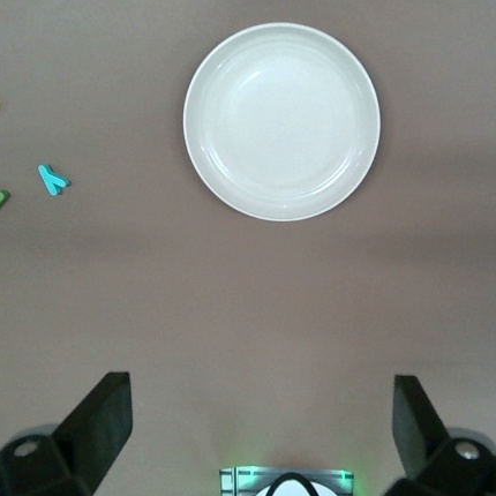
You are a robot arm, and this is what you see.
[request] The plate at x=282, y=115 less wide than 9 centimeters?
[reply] no
